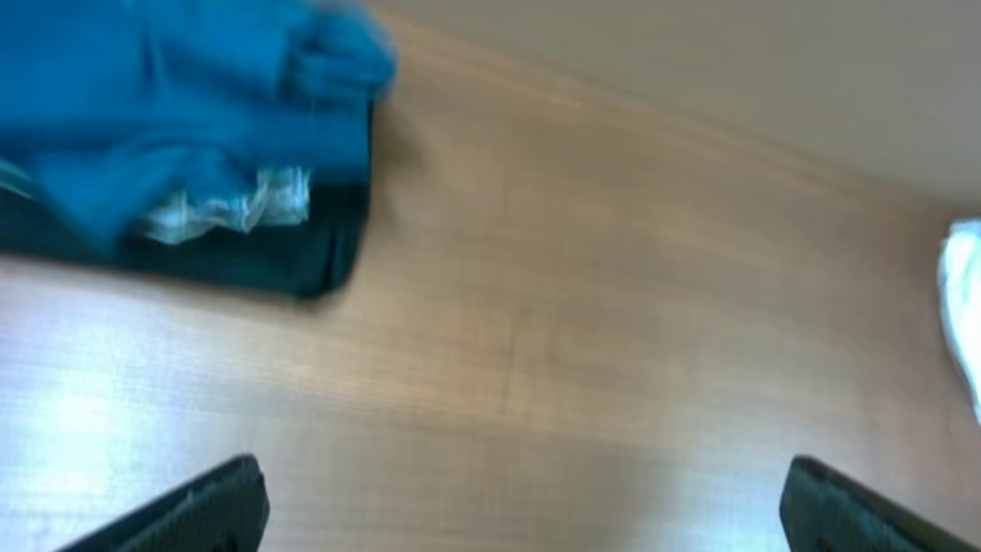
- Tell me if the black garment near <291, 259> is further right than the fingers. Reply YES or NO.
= NO.
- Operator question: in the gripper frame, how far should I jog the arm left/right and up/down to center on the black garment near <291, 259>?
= 0.162 m to the left, then 0.068 m down.
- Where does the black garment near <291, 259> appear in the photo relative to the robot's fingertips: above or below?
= Above.
